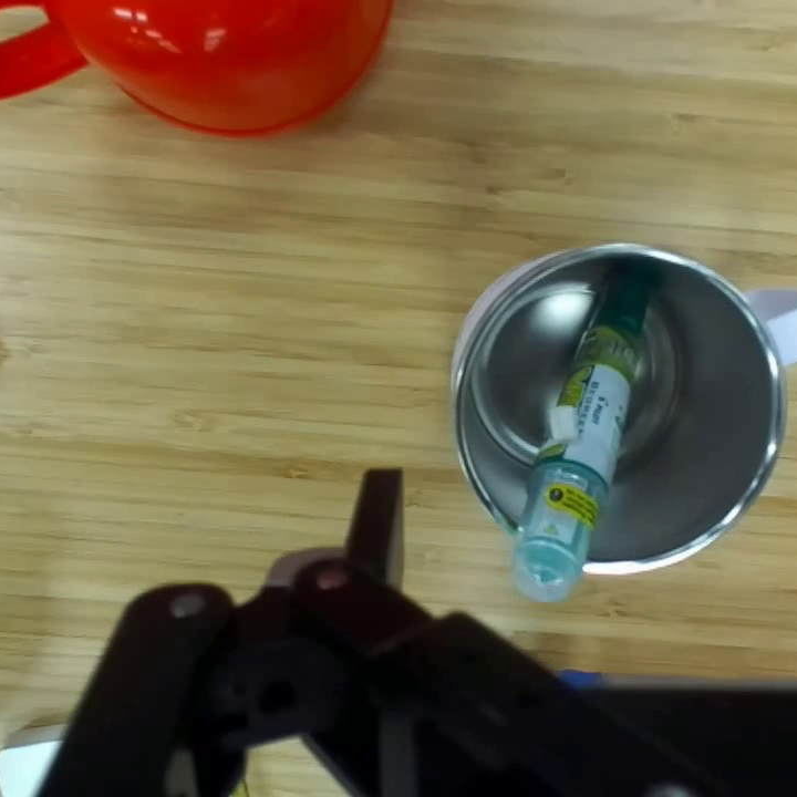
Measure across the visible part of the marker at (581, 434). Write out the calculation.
Actual span ≈ 2.1 cm
Edge pixels: (549, 425), (619, 446)
Span in the image = √((619 - 549)² + (446 - 425)²) = 73 px
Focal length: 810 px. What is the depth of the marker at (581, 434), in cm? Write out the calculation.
Depth = focal length · actual span / span in the image = 810 · 2.1 / 73 = 23.3 cm
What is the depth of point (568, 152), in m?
0.296
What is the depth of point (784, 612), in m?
0.323
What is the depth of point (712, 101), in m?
0.294
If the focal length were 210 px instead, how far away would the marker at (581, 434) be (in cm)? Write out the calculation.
Depth = focal length · actual span / span in the image = 210 · 2.1 / 73 = 6.0 cm
